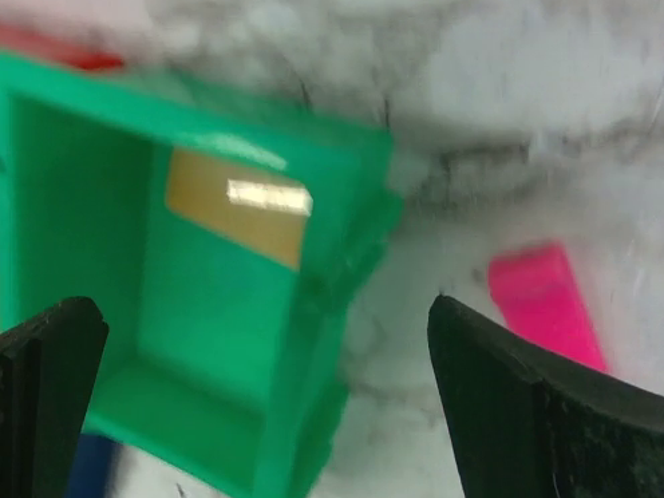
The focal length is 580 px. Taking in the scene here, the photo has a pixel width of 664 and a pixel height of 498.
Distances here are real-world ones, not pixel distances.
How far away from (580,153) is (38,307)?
0.645ft

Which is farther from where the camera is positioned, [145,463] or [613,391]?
[145,463]

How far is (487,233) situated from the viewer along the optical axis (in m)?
0.210

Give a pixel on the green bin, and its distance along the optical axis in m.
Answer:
(72, 218), 0.211 m

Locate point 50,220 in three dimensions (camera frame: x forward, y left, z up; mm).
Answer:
(200, 101, 10)

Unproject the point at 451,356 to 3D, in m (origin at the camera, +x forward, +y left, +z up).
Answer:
(0.131, -0.026, -0.024)

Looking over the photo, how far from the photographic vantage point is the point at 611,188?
19.1 centimetres

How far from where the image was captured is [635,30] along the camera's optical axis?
174mm

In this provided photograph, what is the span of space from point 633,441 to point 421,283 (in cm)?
16.1

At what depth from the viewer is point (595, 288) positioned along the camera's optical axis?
20.4cm

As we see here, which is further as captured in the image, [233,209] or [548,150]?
[233,209]

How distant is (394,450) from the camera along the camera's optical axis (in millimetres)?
256

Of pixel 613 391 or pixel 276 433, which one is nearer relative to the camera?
pixel 613 391

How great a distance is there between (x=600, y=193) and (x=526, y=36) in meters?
0.055

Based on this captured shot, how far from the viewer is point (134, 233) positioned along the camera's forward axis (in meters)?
0.253

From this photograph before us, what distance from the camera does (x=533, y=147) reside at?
195 millimetres

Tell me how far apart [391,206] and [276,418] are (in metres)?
0.090

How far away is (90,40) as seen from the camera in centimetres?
24.2
